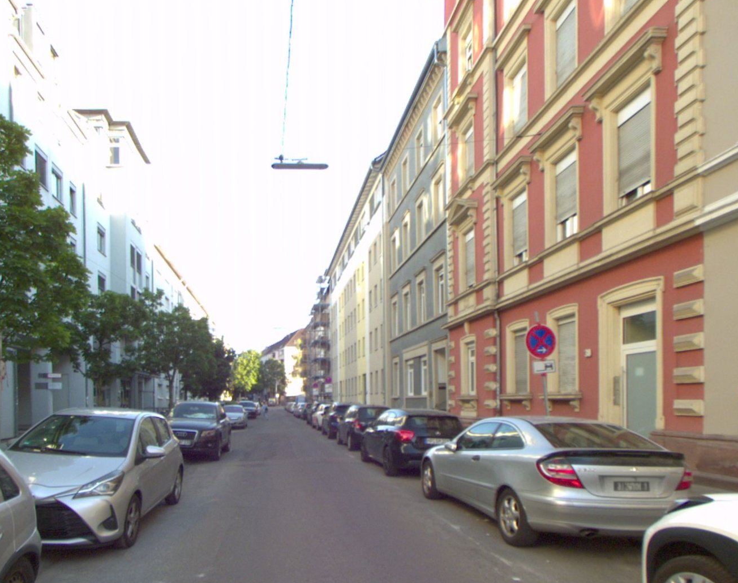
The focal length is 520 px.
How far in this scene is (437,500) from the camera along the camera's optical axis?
750 centimetres

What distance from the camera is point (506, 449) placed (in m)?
6.27

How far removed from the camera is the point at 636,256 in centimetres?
1045

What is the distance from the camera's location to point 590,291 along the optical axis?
12085mm

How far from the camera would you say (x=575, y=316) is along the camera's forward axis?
12.6m

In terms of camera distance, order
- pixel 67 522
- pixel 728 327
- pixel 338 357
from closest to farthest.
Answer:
pixel 67 522
pixel 728 327
pixel 338 357

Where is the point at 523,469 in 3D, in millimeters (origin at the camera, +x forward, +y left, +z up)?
(5450, -1604, -1875)

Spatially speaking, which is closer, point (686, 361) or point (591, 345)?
point (686, 361)

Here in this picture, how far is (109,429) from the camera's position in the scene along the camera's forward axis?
5873mm

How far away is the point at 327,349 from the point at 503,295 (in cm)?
5064

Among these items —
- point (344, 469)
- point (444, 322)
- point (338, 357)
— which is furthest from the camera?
point (338, 357)

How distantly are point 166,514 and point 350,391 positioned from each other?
38063 millimetres

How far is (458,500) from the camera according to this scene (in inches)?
266

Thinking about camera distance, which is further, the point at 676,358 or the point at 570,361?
the point at 570,361

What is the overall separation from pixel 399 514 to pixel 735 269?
239 inches

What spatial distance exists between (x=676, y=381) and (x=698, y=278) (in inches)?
65.3

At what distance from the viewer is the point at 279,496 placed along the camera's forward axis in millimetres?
8395

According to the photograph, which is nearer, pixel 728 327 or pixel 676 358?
pixel 728 327

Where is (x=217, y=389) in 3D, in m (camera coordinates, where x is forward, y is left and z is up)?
(43.33, 13.42, -8.38)

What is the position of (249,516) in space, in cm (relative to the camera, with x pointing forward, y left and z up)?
(693, 174, -326)

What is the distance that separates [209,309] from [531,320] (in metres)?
66.5

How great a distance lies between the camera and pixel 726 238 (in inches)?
352

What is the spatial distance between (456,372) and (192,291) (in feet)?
165
